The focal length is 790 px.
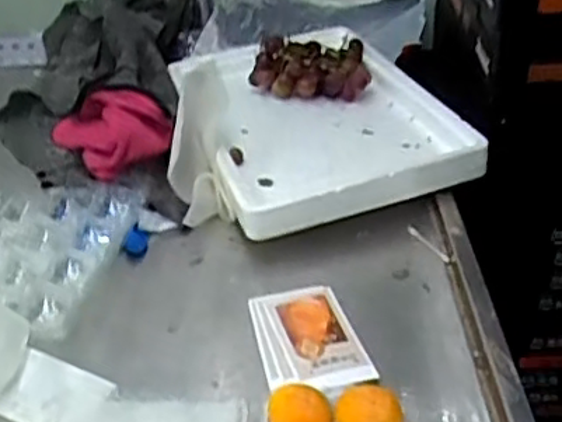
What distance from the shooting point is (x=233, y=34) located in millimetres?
1080

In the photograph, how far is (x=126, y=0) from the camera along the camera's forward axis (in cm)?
117.4

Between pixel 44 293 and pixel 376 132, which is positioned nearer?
pixel 44 293

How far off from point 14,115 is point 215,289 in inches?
16.30

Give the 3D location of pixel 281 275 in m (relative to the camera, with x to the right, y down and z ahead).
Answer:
(0.000, 0.065, 0.792)

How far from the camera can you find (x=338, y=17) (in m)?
1.09

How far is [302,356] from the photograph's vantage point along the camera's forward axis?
0.69 metres

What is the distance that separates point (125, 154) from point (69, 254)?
6.45 inches

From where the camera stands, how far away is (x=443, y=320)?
717 millimetres

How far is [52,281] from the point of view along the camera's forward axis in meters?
0.73

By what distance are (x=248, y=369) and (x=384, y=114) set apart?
0.38m

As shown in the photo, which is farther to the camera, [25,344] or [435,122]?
[435,122]

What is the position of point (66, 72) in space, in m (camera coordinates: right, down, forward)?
(-0.296, -0.191, 1.083)

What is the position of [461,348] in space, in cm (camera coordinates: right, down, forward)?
(15.7, 12.0, 68.5)

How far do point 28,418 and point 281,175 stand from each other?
361mm

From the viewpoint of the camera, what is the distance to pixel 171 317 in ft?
2.42

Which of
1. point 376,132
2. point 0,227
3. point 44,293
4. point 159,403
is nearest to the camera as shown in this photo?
point 159,403

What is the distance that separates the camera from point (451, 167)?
0.82 meters

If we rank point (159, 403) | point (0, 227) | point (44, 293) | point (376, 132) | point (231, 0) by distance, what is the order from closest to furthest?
1. point (159, 403)
2. point (44, 293)
3. point (0, 227)
4. point (376, 132)
5. point (231, 0)

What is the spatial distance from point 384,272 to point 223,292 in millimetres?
162

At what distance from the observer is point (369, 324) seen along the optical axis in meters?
0.72

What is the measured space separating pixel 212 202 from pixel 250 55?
0.882 ft

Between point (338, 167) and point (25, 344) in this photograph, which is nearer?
point (25, 344)
